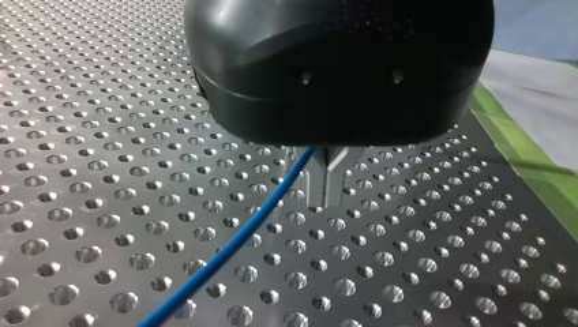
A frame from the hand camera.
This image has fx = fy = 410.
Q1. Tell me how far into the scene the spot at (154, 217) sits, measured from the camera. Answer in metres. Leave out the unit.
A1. 0.182

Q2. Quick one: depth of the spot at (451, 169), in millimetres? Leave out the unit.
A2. 271

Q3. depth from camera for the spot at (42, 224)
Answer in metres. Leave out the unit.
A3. 0.167

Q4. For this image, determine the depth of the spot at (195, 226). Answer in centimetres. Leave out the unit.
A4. 18.1

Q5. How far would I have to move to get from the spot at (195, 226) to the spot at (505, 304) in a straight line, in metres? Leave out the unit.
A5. 0.136

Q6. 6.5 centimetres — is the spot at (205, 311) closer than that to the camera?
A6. no

